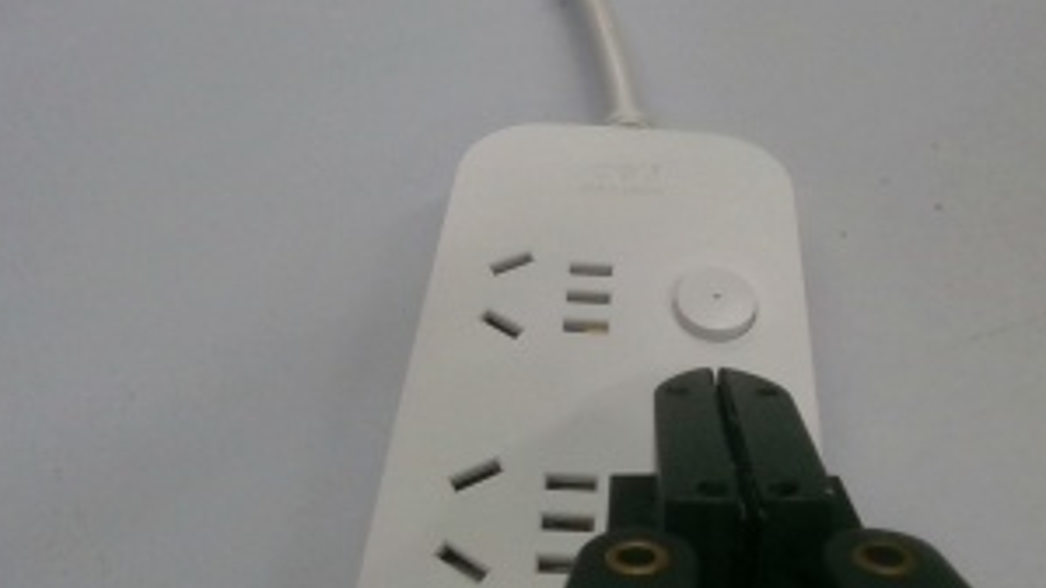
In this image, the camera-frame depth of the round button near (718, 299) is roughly 0.13 metres.
